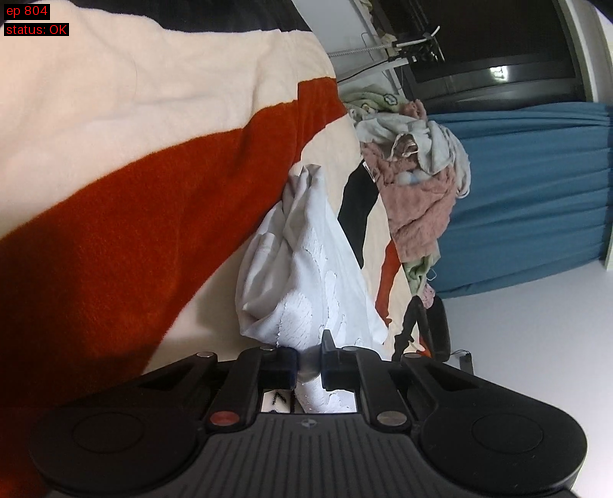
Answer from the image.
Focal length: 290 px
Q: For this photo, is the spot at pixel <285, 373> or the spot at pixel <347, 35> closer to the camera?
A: the spot at pixel <285, 373>
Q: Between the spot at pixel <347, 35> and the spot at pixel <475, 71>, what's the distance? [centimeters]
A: 81.3 cm
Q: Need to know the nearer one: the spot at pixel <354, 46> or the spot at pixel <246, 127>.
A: the spot at pixel <246, 127>
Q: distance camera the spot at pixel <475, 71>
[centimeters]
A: 121.6 cm
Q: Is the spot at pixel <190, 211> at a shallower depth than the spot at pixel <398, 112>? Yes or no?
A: yes
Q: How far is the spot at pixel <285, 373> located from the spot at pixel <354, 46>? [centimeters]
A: 165.8 cm
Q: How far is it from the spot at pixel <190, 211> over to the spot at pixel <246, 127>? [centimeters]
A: 10.2 cm
